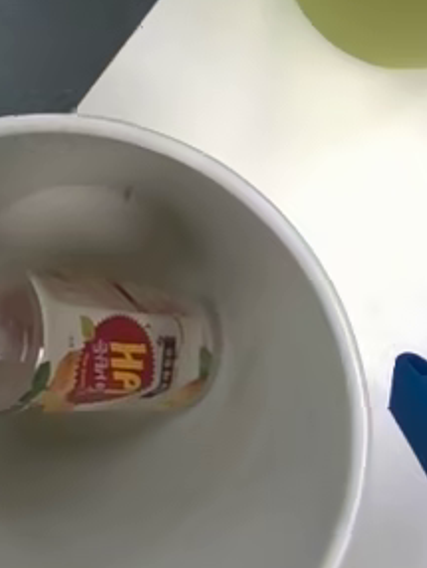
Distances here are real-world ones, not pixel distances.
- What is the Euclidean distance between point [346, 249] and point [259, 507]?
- Looks like 21.2 centimetres.
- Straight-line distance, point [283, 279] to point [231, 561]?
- Approximately 11.5 centimetres.
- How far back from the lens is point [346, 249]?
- Roughly 50.9 centimetres.
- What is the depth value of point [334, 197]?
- Point [334, 197] sits about 50.5 centimetres away.
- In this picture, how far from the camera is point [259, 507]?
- 34.3 centimetres, roughly.
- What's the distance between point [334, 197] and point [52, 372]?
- Close to 23.6 centimetres.
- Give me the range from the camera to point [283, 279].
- That's 30.4 centimetres.
